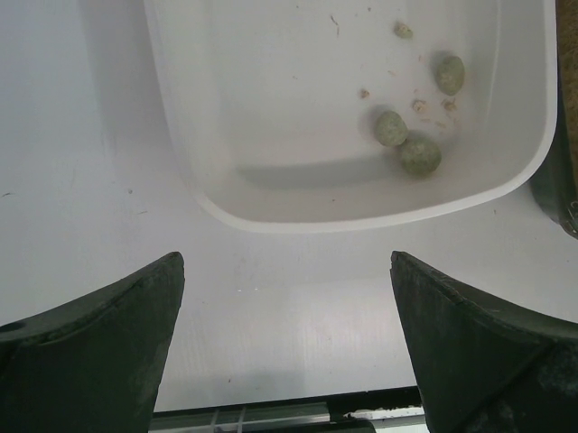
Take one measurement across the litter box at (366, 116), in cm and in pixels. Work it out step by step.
Physical span ≈ 27.4 cm
Edges: (166, 116), (555, 116)
Apparent span = 555 - 166 = 389 px
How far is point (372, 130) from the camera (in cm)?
32.1
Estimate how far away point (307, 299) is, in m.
0.332
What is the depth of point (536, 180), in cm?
31.8
